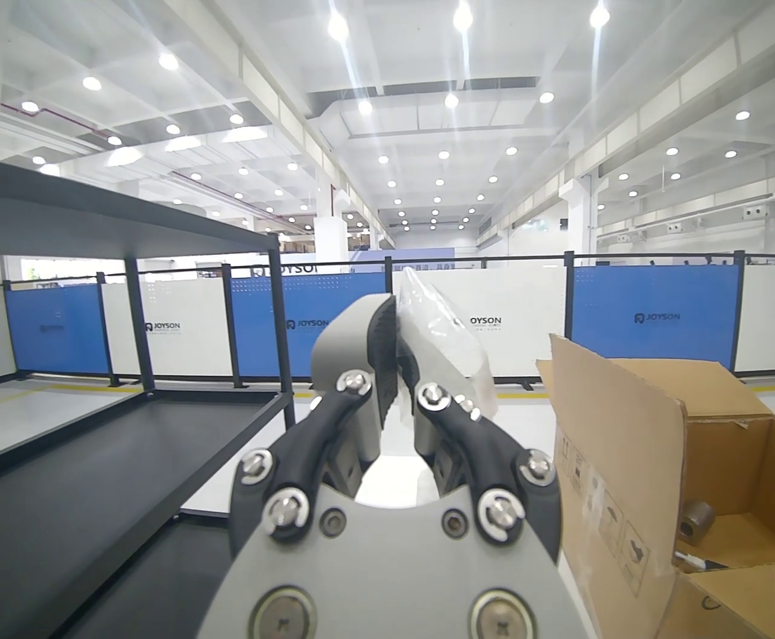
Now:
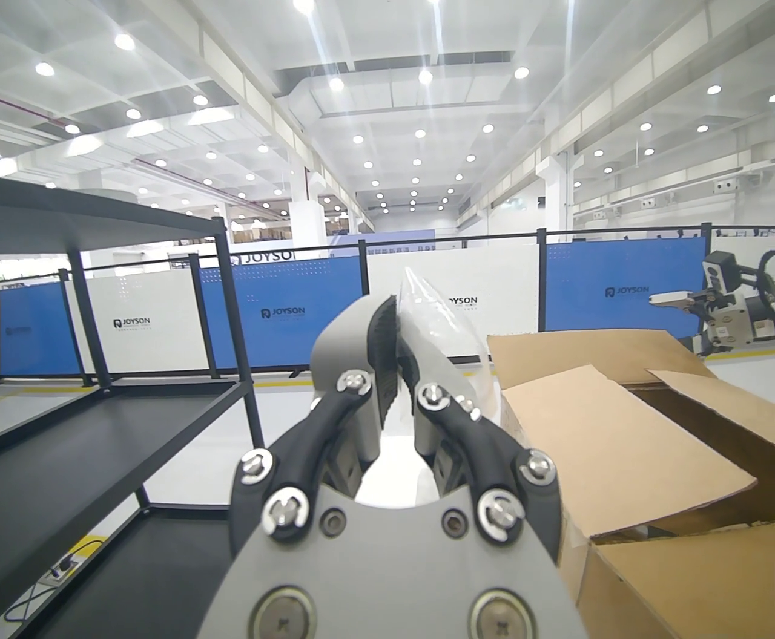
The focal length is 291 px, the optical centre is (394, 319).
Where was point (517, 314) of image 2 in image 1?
[541, 337]
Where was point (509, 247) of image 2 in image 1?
[529, 268]
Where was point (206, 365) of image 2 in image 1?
[230, 372]
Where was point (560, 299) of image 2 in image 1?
[586, 322]
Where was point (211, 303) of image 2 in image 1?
[237, 312]
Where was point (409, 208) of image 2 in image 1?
[430, 226]
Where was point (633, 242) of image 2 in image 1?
[659, 267]
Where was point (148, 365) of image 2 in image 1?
[172, 369]
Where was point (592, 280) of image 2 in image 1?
[619, 304]
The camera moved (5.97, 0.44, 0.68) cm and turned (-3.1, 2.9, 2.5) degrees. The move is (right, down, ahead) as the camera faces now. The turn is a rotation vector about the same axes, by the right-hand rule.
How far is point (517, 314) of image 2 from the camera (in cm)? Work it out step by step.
In image 1: (541, 337)
Lens distortion: small
Corrected for the turn = (541, 337) rotated by (3.1, -2.9, -2.5) degrees = (523, 315)
Parallax in x = 523 - 517 = 6 px, too small to triangulate
Estimated depth ~ 243.7 cm
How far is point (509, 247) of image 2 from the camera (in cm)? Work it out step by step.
In image 1: (529, 268)
Lens distortion: small
Corrected for the turn = (529, 268) rotated by (3.1, -2.9, -2.5) degrees = (510, 247)
Parallax in x = 510 - 509 = 1 px, too small to triangulate
Estimated depth ~ 234.0 cm
